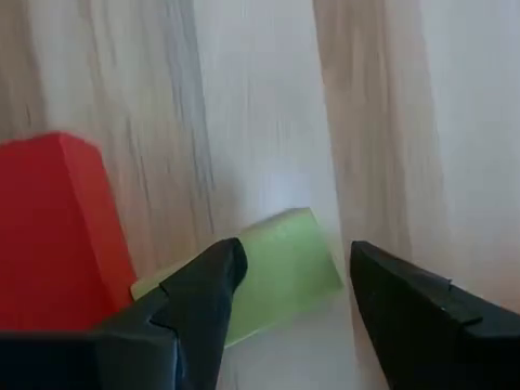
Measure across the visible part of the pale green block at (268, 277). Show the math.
Real size ~ 3.0 cm
Opposite edges: (247, 230), (287, 319)
Apparent size = sqrt((287 - 247)**2 + (319 - 230)**2) = 98 px
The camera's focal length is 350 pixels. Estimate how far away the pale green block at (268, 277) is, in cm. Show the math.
Depth = focal length * real size / apparent size = 350 * 3.0 / 98 = 10.7 cm
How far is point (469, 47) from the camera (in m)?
0.12
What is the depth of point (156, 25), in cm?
10.7
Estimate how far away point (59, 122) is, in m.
0.10
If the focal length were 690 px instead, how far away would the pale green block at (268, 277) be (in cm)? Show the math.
Depth = focal length * real size / apparent size = 690 * 3.0 / 98 = 21.1 cm
